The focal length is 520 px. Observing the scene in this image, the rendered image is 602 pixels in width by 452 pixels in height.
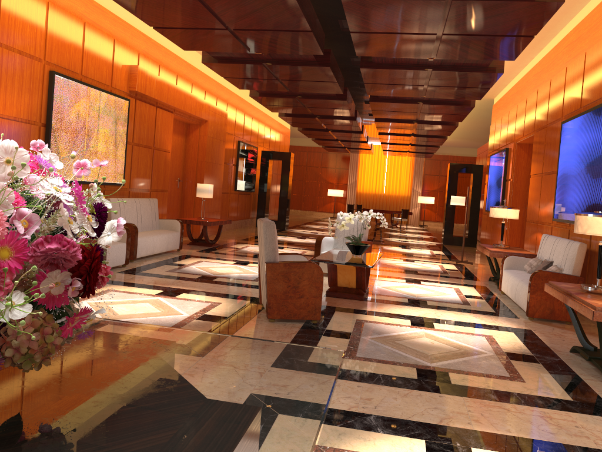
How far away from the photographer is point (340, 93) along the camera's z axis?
10376mm

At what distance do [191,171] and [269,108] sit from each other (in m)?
2.57

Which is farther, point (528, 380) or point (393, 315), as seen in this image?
point (393, 315)

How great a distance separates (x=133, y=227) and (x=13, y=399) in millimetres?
6867

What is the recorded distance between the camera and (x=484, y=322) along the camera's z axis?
5711 mm

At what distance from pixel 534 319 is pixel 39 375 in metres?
5.86

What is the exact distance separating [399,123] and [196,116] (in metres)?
5.44

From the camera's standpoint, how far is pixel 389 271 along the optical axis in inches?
358

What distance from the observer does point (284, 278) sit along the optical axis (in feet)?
16.2

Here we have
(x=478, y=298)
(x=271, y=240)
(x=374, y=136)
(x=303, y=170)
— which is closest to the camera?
(x=271, y=240)

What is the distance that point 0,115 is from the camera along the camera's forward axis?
19.9 feet

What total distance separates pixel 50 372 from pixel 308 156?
27.2m

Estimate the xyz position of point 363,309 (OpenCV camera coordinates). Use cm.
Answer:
(70, 117, 588)

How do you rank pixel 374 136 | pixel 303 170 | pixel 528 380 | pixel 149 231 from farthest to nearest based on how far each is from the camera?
pixel 303 170, pixel 374 136, pixel 149 231, pixel 528 380

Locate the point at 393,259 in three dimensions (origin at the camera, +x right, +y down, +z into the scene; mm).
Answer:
(1956, 1142, 11003)

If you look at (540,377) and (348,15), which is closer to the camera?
(540,377)

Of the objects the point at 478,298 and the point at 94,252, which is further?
the point at 478,298

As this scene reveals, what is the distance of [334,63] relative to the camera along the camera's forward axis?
8855mm

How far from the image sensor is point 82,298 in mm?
1092

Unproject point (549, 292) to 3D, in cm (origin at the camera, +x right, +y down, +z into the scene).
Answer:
(231, 81, 484)

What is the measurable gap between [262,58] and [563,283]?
5.68 metres

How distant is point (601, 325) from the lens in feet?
13.0

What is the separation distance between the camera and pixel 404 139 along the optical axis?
17555mm
